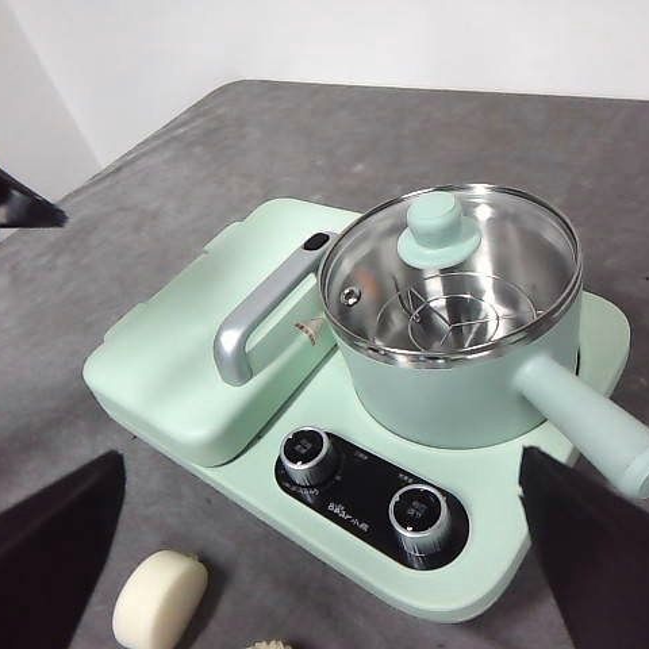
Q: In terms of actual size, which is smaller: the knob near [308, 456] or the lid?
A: the knob
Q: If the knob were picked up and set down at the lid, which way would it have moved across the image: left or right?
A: right
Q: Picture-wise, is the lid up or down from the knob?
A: up
